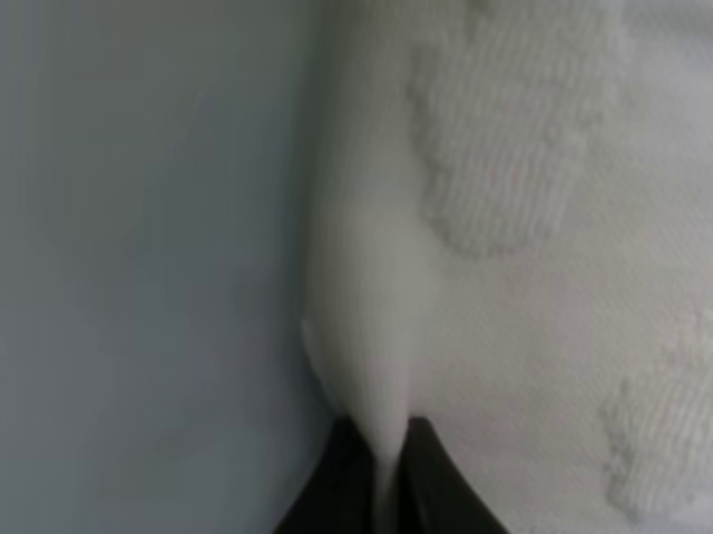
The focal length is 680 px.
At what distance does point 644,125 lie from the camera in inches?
3.96

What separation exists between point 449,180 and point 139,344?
2.27 inches

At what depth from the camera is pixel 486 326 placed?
107mm

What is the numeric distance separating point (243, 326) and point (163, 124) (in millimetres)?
34

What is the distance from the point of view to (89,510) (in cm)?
8.7

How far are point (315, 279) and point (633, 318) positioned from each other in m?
0.05

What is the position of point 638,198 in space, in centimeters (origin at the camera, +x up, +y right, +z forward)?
(1.1, 4.3, 10.4)

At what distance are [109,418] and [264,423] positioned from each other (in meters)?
0.03

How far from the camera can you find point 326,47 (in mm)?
99

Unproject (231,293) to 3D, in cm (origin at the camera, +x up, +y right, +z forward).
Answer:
(-0.4, -2.1, 11.2)

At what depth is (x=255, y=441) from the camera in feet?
0.38

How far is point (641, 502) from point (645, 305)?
0.03 m

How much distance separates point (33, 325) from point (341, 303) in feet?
0.17

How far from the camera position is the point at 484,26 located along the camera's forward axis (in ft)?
0.31

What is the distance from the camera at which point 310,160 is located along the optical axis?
10.4 centimetres

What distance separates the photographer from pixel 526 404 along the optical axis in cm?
11.0

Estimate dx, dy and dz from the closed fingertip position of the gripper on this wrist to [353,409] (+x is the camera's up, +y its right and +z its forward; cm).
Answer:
(0.8, -0.3, -1.5)

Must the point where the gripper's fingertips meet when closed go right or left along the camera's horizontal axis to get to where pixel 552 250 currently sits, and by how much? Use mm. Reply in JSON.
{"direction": "right", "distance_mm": 27}

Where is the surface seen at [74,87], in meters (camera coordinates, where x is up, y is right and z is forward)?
(0.027, -0.042, 0.102)

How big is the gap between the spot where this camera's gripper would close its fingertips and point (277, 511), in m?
0.02

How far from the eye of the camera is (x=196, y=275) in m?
0.11
